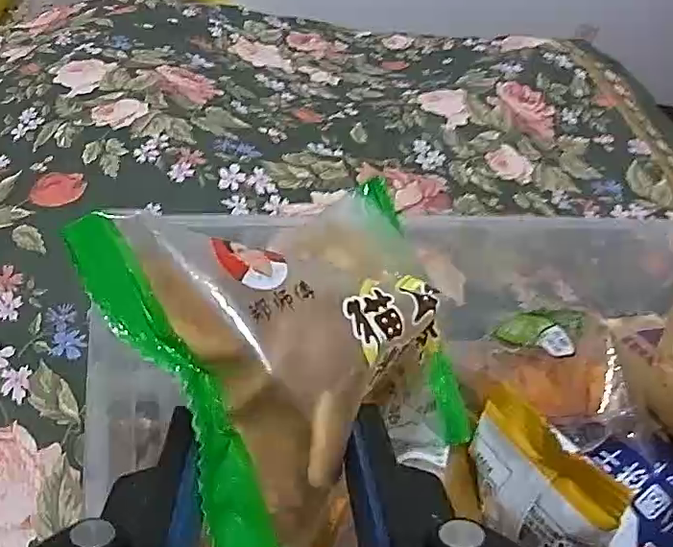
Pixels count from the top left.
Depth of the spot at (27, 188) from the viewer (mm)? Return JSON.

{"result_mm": 259}

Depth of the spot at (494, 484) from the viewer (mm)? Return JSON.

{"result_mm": 139}

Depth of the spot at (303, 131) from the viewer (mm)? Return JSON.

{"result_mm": 381}

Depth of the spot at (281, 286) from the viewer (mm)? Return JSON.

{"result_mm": 124}

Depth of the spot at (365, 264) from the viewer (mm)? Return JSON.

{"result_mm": 153}

